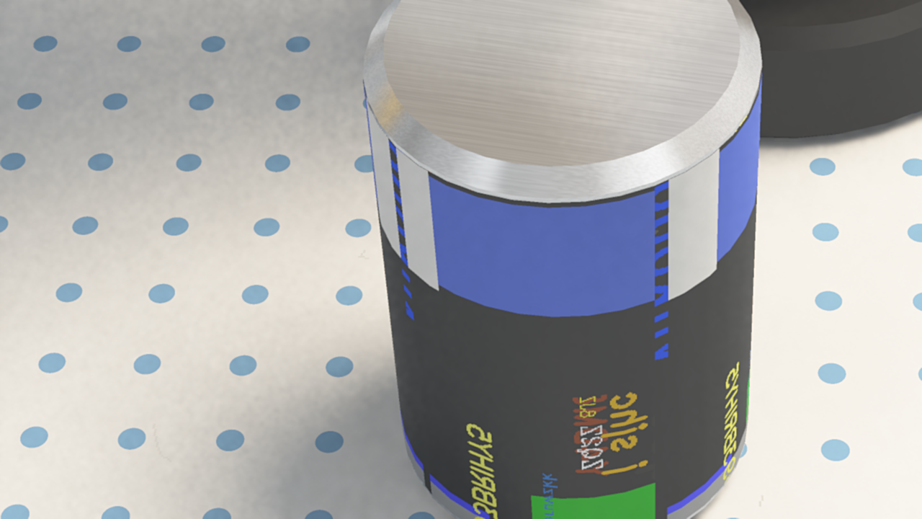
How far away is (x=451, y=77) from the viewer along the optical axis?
1.504ft

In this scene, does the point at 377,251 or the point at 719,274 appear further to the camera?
the point at 377,251

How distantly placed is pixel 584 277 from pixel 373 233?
13.9 centimetres

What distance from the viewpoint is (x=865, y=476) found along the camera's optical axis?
52.9 centimetres

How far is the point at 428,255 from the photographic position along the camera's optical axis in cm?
46.6

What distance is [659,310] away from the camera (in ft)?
1.53

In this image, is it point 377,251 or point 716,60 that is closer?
point 716,60

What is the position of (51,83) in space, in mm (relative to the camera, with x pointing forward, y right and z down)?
(631, -103, -44)

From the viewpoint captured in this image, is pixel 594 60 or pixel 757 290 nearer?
pixel 594 60

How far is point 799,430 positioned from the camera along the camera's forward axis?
1.766 feet

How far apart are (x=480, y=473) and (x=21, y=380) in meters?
0.12

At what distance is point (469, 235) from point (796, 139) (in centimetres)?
16.9

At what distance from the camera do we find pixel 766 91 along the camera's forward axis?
0.59 metres

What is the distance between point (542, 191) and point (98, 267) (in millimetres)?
175

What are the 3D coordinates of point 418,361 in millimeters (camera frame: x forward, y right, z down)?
(495, -8, 20)

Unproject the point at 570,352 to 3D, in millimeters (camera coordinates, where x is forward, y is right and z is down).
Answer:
(470, 20, 17)

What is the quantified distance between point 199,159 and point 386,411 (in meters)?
0.10

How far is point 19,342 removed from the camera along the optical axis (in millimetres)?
569

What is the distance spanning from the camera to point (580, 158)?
44.2 cm

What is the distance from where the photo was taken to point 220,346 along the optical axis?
56.5cm

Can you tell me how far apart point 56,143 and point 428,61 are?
18.0 centimetres
